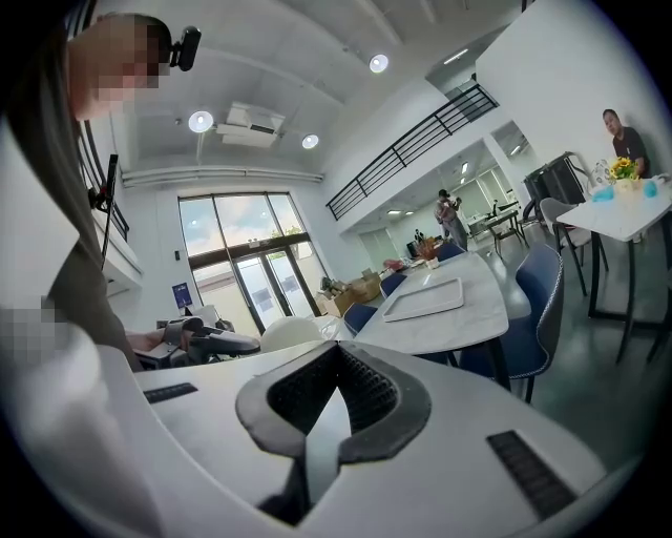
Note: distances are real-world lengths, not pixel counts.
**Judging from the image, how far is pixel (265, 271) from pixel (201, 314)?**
around 1.91 m

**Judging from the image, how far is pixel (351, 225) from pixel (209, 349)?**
around 5.64 m

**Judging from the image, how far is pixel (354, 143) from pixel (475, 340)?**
around 5.91 m

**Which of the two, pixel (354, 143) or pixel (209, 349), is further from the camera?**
pixel (354, 143)

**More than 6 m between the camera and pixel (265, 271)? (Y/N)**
N

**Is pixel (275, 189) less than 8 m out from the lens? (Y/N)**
Y

